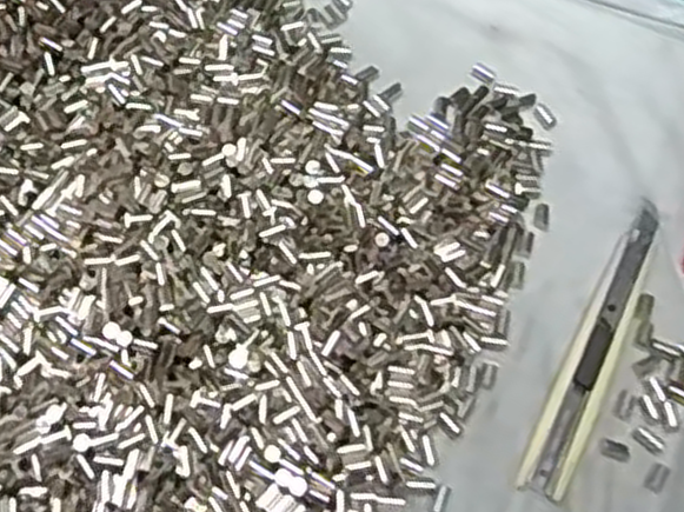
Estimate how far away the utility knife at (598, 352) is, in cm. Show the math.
Opposite edges: (651, 206), (536, 494)
Actual span across the line of sight ≈ 13.0 cm
Span in the image = sqrt((651 - 536)^2 + (494 - 206)^2) = 310 px
Focal length ≈ 910 px
Depth = focal length * actual span / span in the image = 910 * 13.0 / 310 = 38.2 cm
